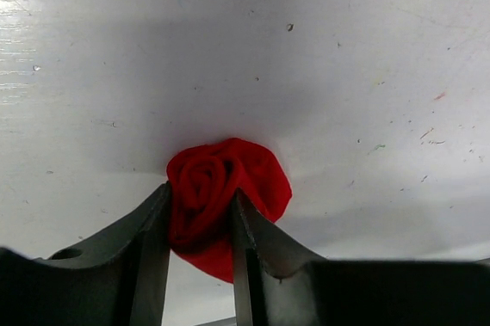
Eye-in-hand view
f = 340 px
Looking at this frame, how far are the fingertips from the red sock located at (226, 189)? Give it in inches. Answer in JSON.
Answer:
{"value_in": 0.5}
